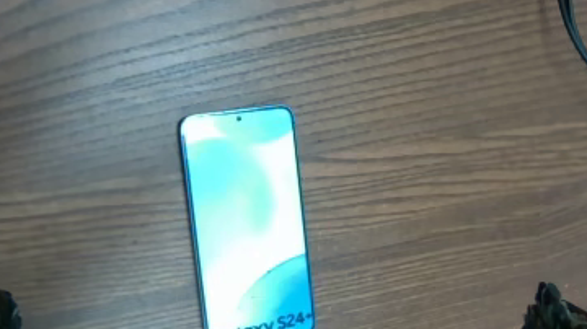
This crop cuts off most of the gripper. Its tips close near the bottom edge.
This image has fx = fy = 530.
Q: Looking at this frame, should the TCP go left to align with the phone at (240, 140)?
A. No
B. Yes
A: B
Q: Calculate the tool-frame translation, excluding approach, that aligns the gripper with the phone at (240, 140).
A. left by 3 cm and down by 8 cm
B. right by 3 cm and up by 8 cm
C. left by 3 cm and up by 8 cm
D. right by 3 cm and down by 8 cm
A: A
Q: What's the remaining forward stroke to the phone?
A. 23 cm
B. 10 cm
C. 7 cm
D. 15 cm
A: A
